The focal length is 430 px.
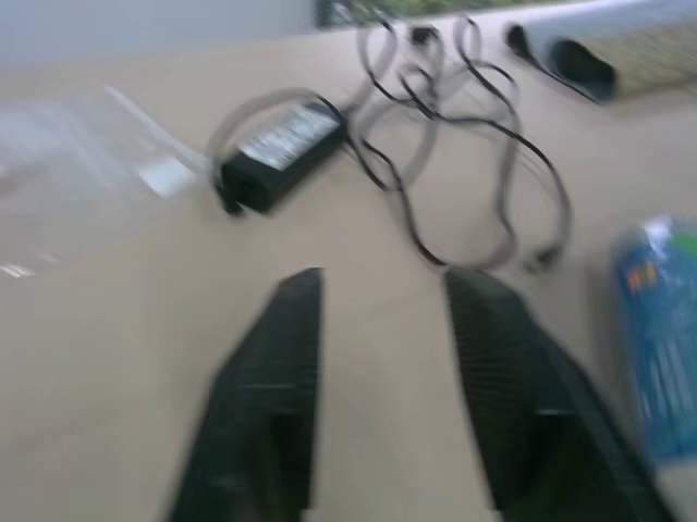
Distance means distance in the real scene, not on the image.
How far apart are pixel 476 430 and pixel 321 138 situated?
0.243 meters

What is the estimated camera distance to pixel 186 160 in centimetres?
28.9

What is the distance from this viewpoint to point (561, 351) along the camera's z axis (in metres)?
0.071

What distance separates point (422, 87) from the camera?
0.380 m

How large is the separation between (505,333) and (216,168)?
25.4cm

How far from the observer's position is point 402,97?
0.375 metres

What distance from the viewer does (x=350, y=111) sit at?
35.0cm

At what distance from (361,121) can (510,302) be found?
0.951 ft

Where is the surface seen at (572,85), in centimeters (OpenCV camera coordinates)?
(22.2, -17.7, 42.2)

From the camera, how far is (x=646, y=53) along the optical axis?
1.319ft

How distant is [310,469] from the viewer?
3.01 inches

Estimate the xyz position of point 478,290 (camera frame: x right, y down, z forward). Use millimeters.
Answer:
(26, 6, 85)

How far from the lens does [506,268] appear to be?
9.20 inches

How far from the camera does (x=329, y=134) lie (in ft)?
0.968

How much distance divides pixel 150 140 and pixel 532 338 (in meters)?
0.299

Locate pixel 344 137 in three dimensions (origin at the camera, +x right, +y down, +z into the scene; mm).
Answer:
(-3, -90, 308)

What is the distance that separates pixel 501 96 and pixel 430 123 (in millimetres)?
100
